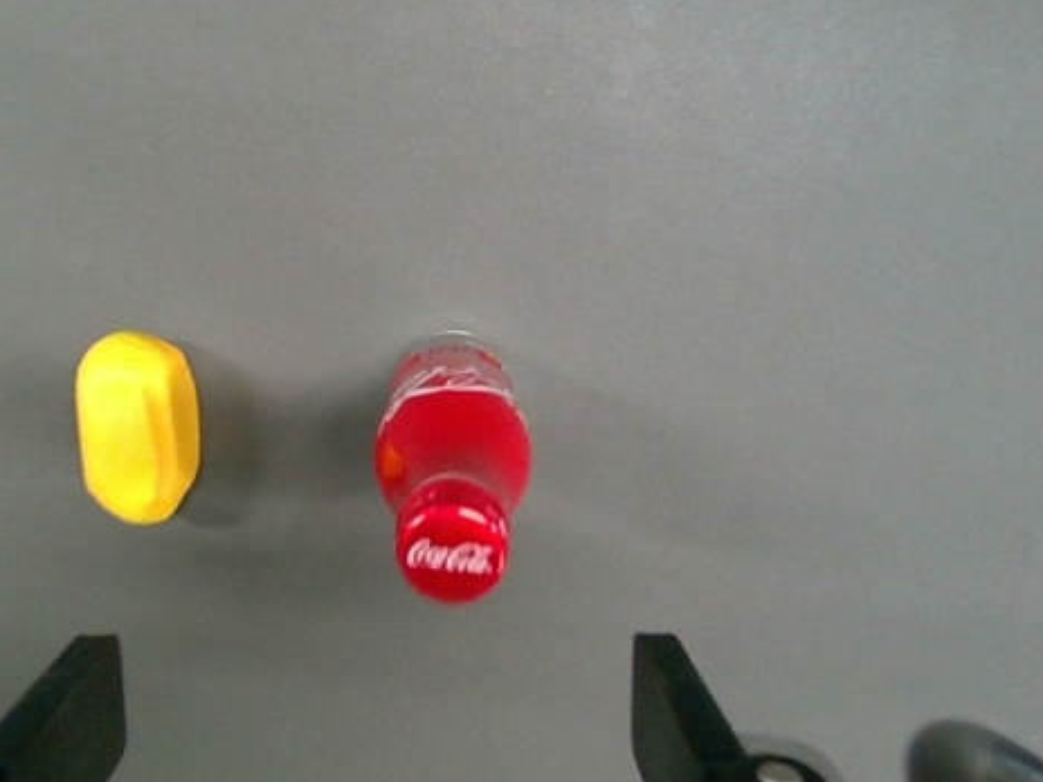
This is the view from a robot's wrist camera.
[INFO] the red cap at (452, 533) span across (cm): 2.5
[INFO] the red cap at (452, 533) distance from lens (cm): 19.9
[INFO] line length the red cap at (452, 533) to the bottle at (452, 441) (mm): 43
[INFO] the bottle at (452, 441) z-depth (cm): 23.8
